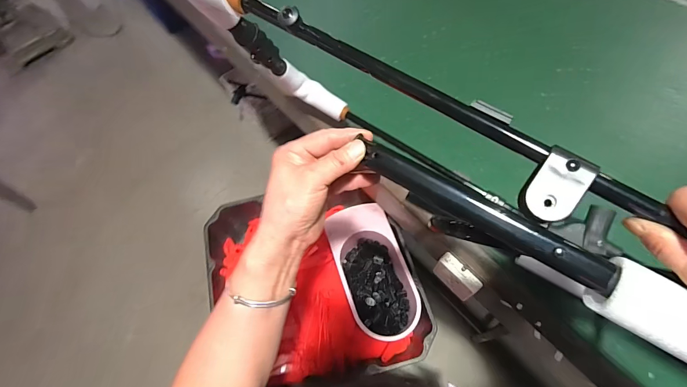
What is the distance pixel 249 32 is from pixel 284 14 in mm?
230

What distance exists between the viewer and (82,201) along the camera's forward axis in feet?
5.129

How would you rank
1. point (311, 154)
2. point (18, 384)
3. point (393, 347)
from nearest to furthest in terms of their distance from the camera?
point (311, 154)
point (393, 347)
point (18, 384)

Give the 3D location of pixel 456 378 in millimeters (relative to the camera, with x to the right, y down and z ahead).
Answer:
(436, 714, 1308)

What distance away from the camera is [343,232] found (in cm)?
78.4

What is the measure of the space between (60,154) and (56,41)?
0.737m

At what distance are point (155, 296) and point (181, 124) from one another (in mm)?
893

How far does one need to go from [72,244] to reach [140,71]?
1075 millimetres

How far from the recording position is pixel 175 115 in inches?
71.32

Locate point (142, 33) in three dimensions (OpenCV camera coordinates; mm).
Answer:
(-1127, -892, 1897)

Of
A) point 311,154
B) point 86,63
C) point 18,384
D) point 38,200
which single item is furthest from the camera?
point 86,63

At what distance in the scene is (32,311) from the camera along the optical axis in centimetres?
116.5

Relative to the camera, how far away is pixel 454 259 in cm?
64.5

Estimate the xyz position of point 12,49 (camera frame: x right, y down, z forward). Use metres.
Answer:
(-1.627, -0.709, 1.664)

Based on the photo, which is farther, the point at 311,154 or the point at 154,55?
the point at 154,55

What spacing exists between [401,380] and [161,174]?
152.3 centimetres

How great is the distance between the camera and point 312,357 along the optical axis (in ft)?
2.377

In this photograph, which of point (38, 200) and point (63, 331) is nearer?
point (63, 331)

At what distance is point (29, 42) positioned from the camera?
68.45 inches

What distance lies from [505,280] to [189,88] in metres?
1.835

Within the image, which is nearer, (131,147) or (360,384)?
(360,384)

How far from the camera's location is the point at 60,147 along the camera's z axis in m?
1.585

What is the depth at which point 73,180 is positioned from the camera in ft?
5.155
